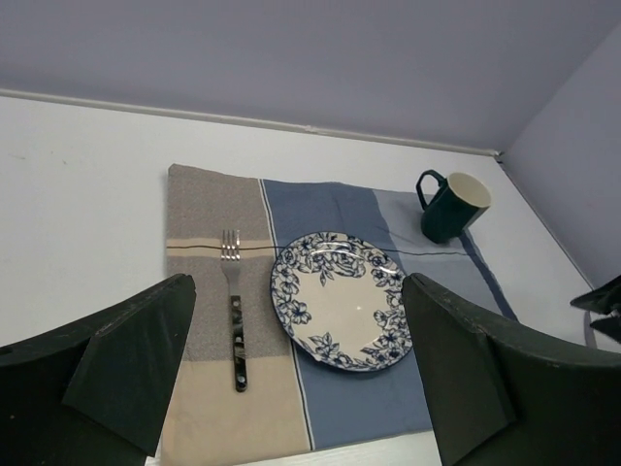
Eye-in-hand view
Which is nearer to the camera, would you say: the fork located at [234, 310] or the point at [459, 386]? point at [459, 386]
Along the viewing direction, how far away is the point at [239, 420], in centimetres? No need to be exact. 39
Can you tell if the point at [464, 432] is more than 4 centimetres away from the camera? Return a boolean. true
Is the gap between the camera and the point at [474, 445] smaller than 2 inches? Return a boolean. false
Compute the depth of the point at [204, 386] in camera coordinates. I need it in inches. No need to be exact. 16
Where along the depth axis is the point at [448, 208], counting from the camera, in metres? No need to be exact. 0.62
